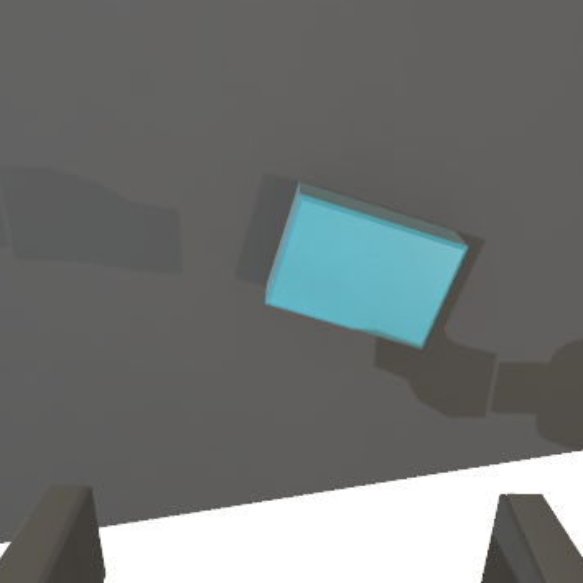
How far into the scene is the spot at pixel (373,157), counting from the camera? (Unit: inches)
8.5 inches.
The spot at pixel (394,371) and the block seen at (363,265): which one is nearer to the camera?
The block seen at (363,265).
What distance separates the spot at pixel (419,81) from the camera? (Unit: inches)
8.2 inches.
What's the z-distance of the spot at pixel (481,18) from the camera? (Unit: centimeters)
20.1 centimeters.
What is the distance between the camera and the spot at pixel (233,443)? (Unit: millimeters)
263 millimeters.
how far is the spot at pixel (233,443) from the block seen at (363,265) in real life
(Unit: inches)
4.2 inches.
